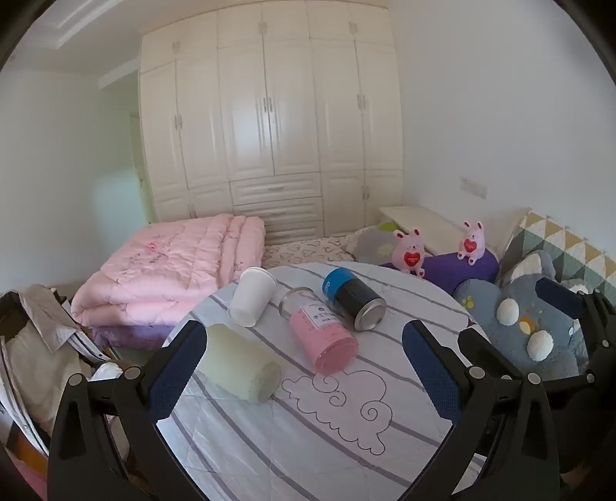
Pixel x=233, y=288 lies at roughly 51.0 centimeters from the camera.
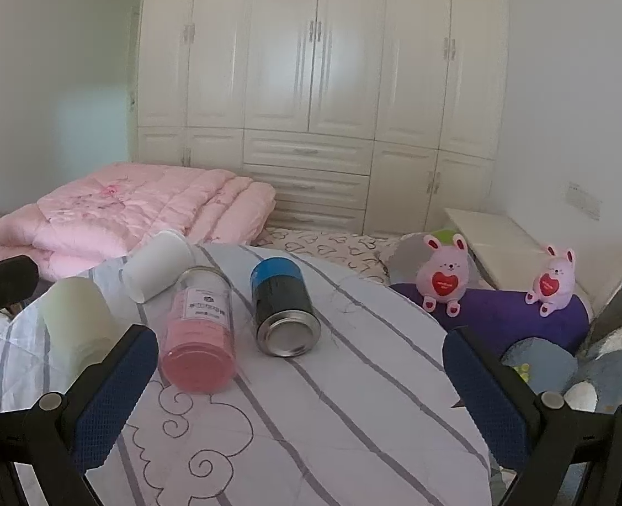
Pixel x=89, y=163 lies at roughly 265.1 centimeters from the camera.
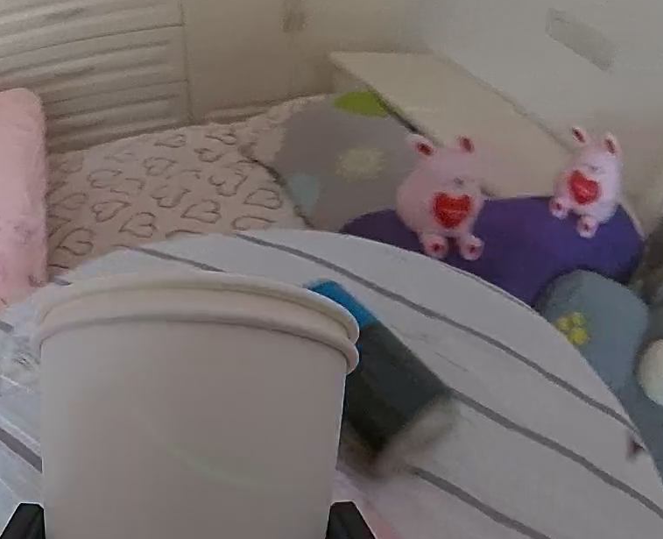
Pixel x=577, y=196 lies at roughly 84.6 centimeters from the camera.
